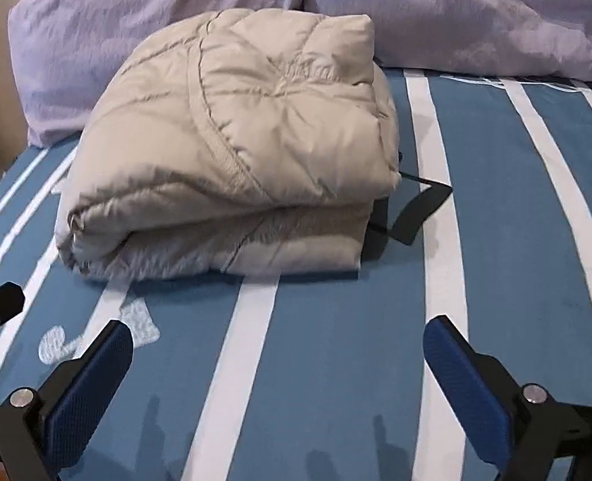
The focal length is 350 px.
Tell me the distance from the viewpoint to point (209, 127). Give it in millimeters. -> ~204 millimeters.
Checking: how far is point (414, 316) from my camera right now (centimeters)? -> ~20.8 centimeters.
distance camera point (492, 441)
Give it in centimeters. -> ~6.3 centimeters.
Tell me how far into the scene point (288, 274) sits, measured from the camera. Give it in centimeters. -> ~24.8 centimeters.
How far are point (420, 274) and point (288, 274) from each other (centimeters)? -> ~9.3 centimeters.
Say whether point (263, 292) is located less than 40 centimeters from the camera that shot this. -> Yes.
